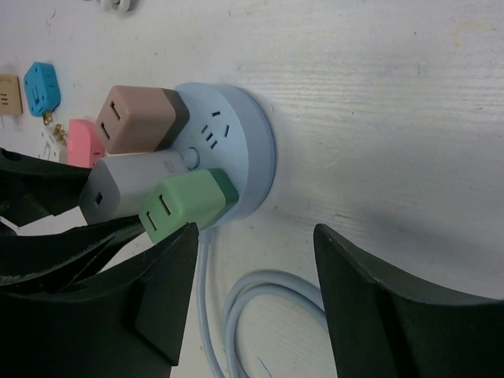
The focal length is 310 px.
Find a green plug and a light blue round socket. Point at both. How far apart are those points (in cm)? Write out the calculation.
Green plug: pixel (197, 197), depth ≈ 17.0 cm
Light blue round socket: pixel (228, 130), depth ≈ 19.0 cm
Difference across the image ≈ 4.3 cm
Depth difference = 19.0 - 17.0 = 2.0 cm
Distance = √(difference across the image² + depth difference²) = √(4.3² + 2.0²) = 4.7 cm
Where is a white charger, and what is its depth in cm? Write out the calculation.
Location: (121, 180)
Opposite edges: (80, 194), (188, 171)
Apparent size = √((188 - 80)² + (194 - 171)²) = 110 px
True size ≈ 6.9 cm
Depth = focal length × true size / apparent size = 310 × 6.9 / 110 = 19.4 cm
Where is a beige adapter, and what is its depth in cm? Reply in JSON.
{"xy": [11, 106], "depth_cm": 45.1}
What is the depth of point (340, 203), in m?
0.184
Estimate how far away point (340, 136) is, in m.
0.178
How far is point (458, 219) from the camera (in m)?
0.149
